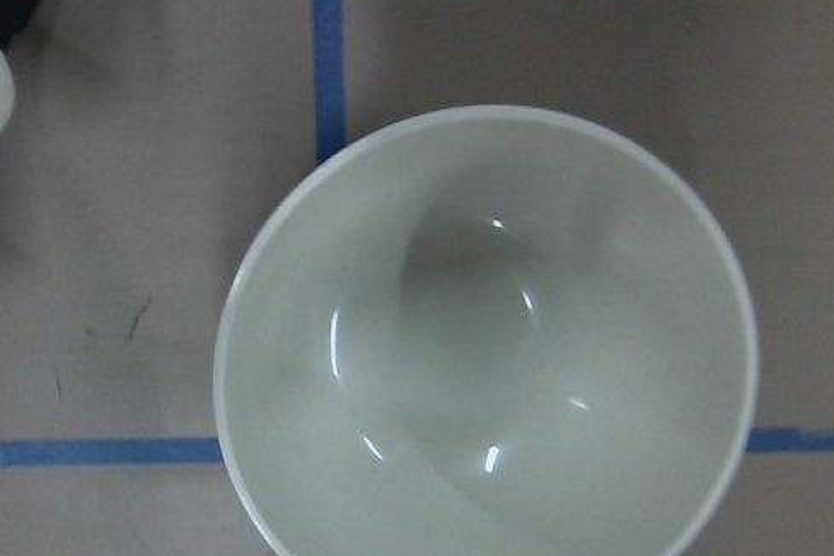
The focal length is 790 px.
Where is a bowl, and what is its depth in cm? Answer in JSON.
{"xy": [486, 365], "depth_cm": 28.6}
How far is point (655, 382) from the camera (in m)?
0.25
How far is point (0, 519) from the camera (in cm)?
28.9
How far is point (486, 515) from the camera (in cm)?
27.7
